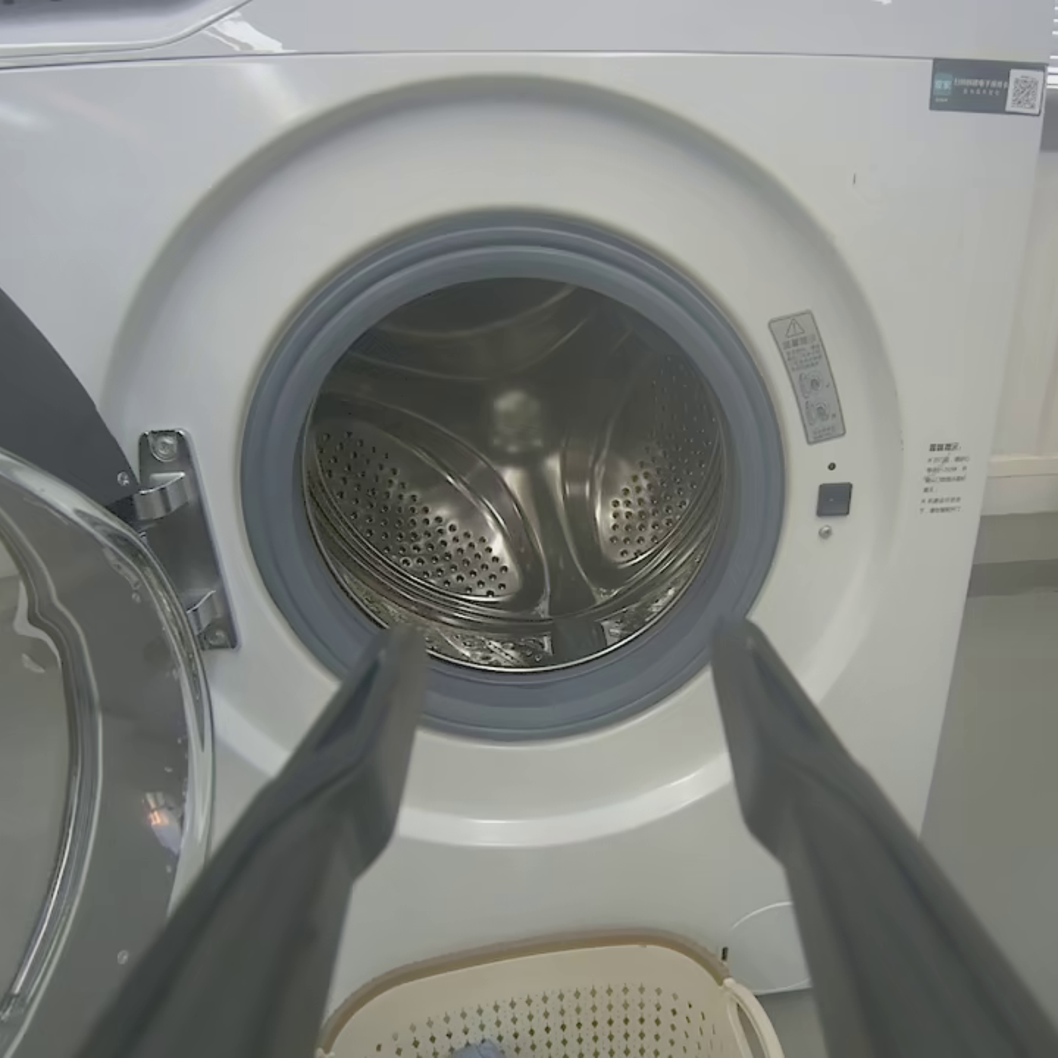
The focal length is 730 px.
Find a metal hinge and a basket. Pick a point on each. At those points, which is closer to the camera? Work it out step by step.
Metal hinge: at (172, 519), depth ≈ 39.8 cm
Basket: at (604, 994), depth ≈ 54.9 cm
Depths: 39.8 < 54.9
Answer: metal hinge
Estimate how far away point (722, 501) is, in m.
0.493
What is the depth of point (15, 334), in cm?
28.9
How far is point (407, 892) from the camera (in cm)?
52.2
